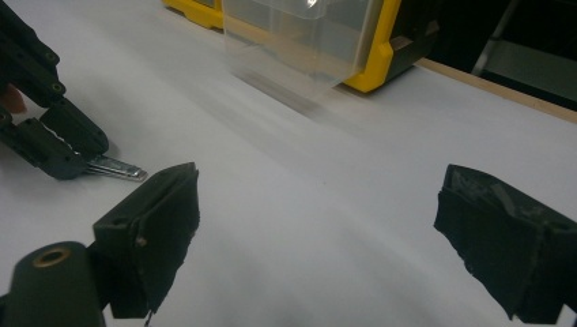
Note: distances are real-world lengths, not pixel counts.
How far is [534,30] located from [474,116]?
134.6cm

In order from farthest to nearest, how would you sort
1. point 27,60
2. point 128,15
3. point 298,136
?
1. point 128,15
2. point 298,136
3. point 27,60

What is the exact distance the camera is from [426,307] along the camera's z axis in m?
0.150

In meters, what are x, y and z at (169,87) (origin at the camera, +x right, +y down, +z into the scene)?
(-0.116, -0.074, 0.289)

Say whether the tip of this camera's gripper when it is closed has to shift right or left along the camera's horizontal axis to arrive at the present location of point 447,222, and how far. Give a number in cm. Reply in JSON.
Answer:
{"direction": "right", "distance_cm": 3.9}

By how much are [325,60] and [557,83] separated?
5.119 feet

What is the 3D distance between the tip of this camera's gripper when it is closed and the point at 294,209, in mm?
81

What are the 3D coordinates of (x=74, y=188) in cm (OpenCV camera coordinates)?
(-13.5, 1.6, 18.6)

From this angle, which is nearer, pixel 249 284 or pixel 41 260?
pixel 41 260

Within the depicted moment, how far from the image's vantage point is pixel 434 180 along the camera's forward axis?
8.81 inches

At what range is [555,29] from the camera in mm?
1195

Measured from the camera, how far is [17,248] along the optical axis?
6.01 inches

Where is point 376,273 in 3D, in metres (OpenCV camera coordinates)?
(0.048, 0.060, 0.162)

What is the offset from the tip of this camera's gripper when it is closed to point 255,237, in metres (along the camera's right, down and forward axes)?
(-0.028, 0.037, 0.059)

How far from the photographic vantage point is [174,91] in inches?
11.20

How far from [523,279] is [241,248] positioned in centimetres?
12.9

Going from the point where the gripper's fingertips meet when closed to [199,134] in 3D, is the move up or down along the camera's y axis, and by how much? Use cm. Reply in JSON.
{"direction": "up", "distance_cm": 3.0}

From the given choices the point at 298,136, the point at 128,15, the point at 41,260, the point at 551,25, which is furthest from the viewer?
the point at 551,25

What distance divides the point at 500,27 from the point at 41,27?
5.235 ft

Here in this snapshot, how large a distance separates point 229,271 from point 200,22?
385 mm

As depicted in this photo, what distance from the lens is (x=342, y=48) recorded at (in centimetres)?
25.0

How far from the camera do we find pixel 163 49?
355 millimetres

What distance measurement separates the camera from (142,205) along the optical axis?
6.7cm

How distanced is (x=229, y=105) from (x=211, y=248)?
0.497ft

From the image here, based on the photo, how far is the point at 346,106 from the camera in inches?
11.56

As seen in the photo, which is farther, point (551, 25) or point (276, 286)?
point (551, 25)

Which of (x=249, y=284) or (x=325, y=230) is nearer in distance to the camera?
(x=249, y=284)
